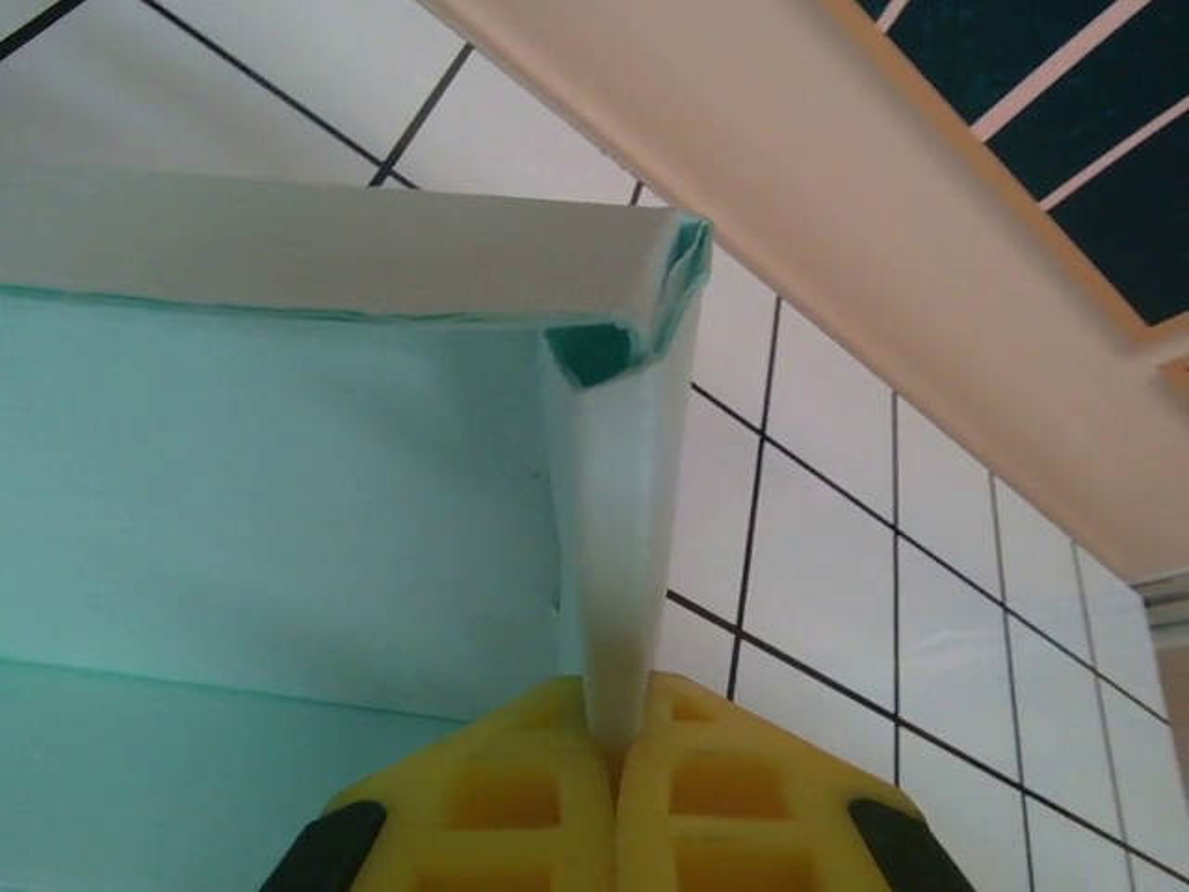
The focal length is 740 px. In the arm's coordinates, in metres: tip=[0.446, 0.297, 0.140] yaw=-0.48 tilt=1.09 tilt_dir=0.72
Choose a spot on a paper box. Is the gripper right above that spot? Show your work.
Paper box: pixel (279, 465)
Where the gripper would land: (323, 794)
Error right in the image ≈ -0.038 m
Error up in the image ≈ 0.048 m
Image right, in the arm's axes = (cos(yaw), sin(yaw)) = (cos(-0.48), sin(-0.48)) = (0.887, -0.462)
Image up, in the arm's axes = (-sin(yaw), cos(yaw)) = (0.462, 0.887)
Move = error right × image right + error up × image up = -0.038 × (0.887, -0.462) + 0.048 × (0.462, 0.887) = (-0.012, 0.060) m
Target = tip + move = (0.446, 0.297) + (-0.012, 0.060) = (0.434, 0.357) m
Distance to move = √((-0.012)² + 0.060²) = 0.061 m
Lined up (within 0.02 m)? 0.061 ≥ 0.02, so no
